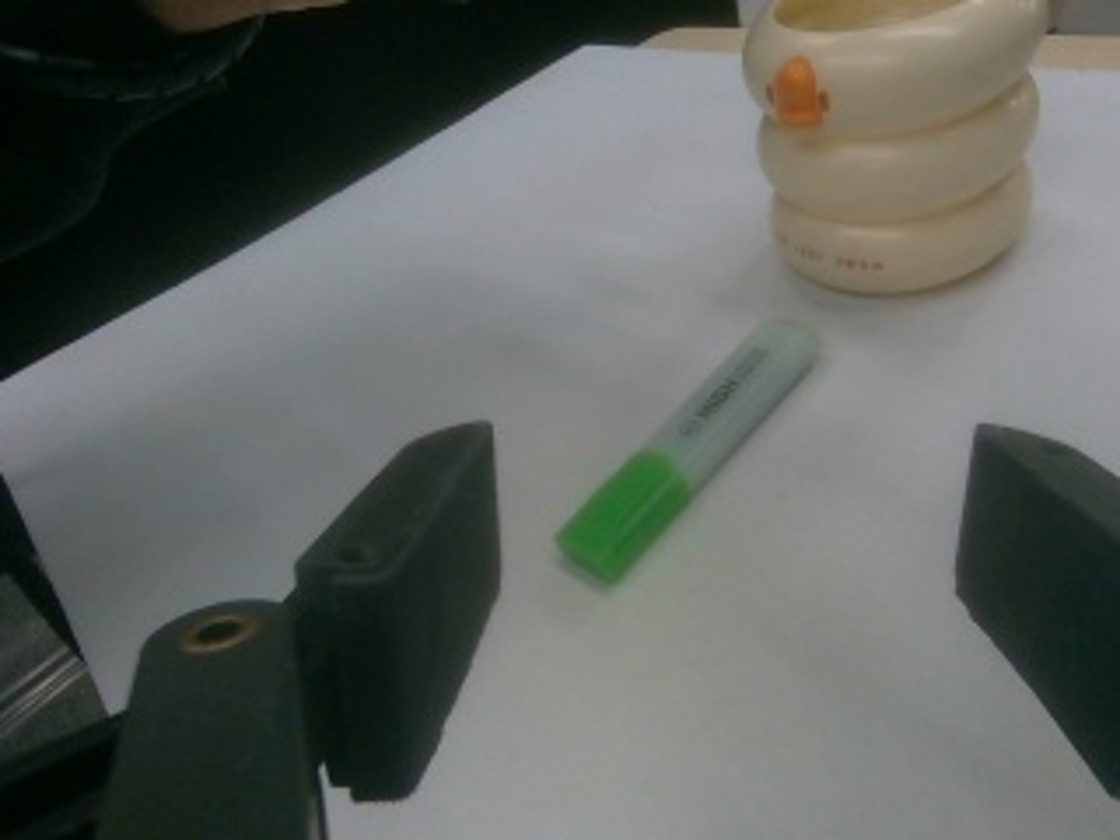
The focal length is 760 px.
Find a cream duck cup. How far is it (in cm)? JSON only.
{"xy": [890, 82], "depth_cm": 23.6}
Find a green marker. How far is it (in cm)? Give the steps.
Position in the image: (652, 484)
Edges: (667, 423), (716, 467)
Size in pixels = sqrt((716 - 667)^2 + (467 - 423)^2) = 66 px
Actual size ≈ 2.2 cm
Distance from the camera = focal length * actual size / size in pixels = 760 * 2.2 / 66 = 25.3 cm
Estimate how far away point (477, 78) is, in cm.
66.8
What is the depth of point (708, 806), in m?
0.177
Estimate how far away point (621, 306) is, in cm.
33.7
